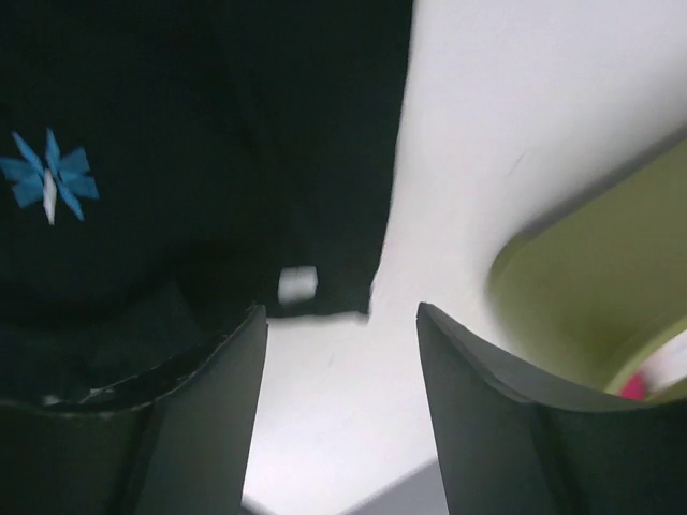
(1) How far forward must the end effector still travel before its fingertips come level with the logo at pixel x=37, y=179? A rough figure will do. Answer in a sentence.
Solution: The gripper's remaining advance to be level with the logo at pixel x=37, y=179 is 13 cm.
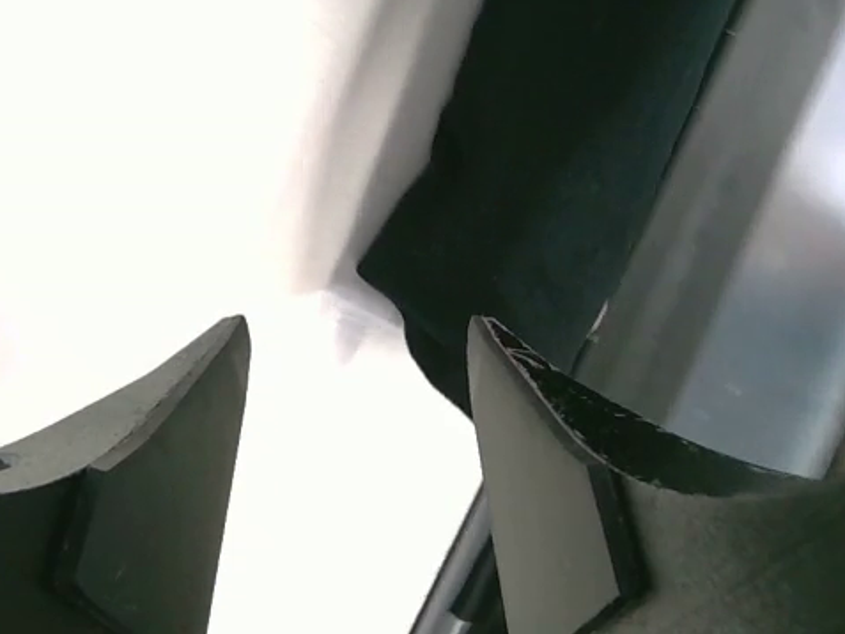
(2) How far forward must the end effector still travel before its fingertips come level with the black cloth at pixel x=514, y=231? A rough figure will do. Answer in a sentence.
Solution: The gripper's remaining advance to be level with the black cloth at pixel x=514, y=231 is 9 cm.
